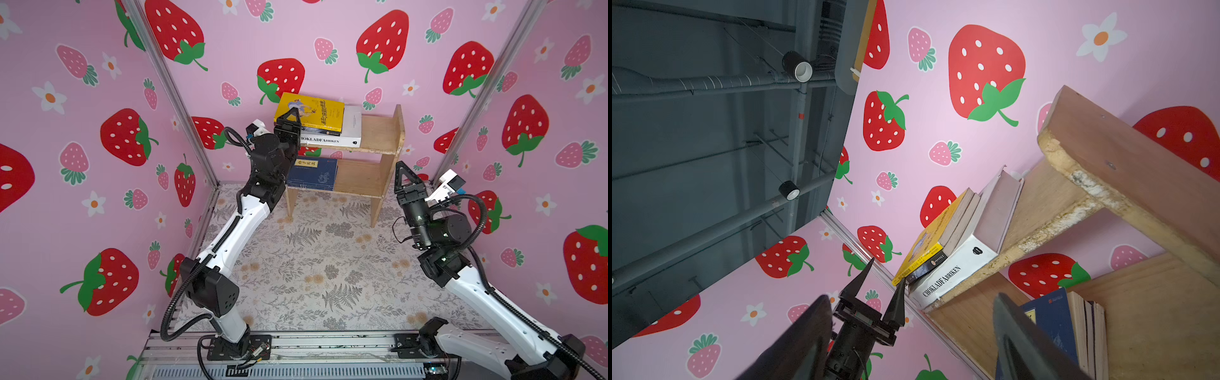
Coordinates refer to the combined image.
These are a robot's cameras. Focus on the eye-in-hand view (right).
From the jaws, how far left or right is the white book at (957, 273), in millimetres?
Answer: Right 68 mm
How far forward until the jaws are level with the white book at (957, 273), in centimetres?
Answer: 16.2 cm
